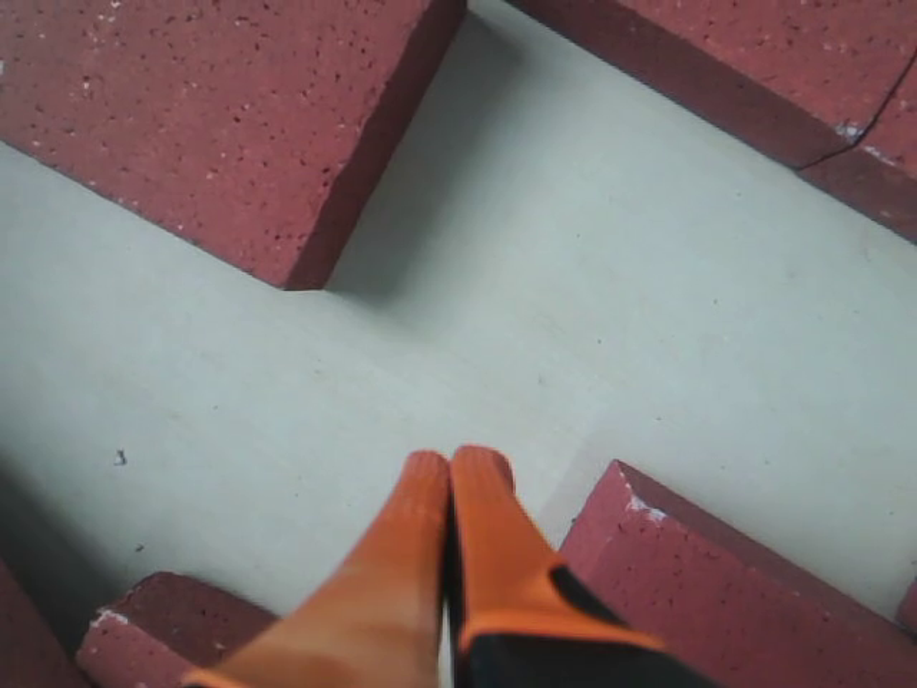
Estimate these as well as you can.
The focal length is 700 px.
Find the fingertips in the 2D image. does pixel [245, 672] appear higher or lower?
Lower.
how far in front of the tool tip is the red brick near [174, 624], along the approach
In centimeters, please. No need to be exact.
Approx. 9 centimeters.
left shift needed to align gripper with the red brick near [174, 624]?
Yes.
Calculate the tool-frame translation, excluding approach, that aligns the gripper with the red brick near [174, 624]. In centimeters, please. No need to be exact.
Left by 9 centimeters / down by 11 centimeters.
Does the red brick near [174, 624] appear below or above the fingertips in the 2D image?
Below.
